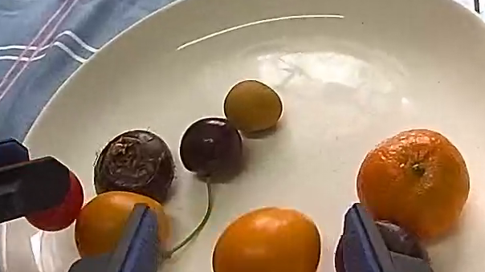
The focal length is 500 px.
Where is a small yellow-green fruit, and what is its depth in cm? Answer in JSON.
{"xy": [252, 107], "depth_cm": 23.9}
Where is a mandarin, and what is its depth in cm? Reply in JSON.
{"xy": [413, 184], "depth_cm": 16.9}
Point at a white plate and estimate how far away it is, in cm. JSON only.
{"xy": [411, 43], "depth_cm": 25.0}
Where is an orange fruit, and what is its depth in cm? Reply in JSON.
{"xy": [266, 256], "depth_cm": 15.5}
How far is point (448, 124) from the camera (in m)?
0.215
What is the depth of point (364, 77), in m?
0.255
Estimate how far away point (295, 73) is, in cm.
27.3
